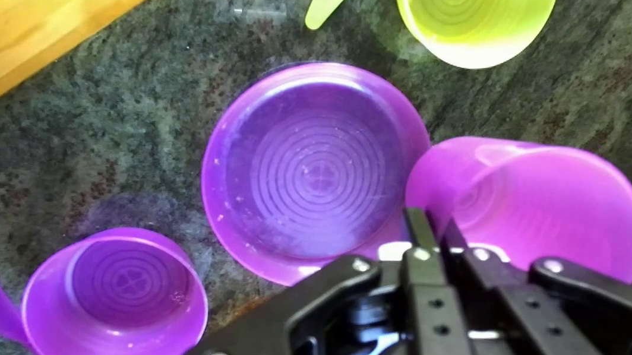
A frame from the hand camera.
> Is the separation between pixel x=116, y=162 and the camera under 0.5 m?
Yes.
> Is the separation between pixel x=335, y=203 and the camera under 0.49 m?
Yes.
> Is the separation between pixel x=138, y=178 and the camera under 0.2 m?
No.
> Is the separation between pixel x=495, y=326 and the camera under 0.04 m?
No.
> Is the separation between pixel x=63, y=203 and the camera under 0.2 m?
No.
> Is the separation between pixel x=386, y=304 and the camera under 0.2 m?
Yes.
